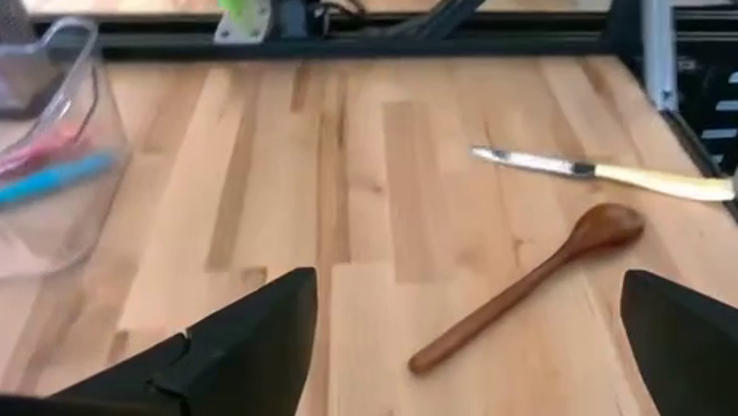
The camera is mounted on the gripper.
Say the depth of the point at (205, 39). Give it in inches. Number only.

22.0

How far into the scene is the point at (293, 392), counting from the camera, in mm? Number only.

96

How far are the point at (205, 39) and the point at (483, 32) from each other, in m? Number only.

0.299

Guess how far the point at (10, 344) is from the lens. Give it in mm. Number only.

334

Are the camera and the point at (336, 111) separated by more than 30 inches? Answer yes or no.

No.

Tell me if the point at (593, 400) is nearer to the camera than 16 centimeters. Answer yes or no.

No.

